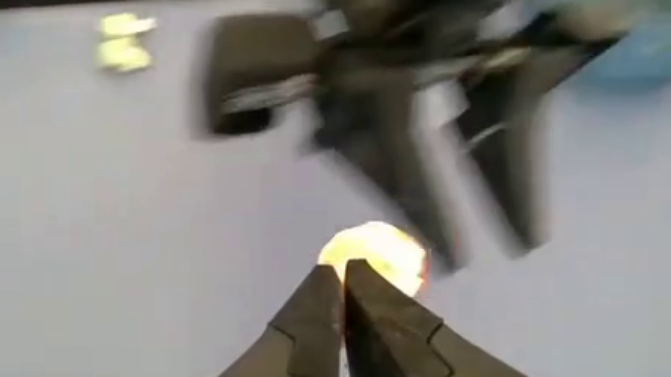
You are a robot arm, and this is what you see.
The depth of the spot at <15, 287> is 12 inches.
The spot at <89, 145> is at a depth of 15 inches.
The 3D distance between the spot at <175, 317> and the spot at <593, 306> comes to 11 inches.
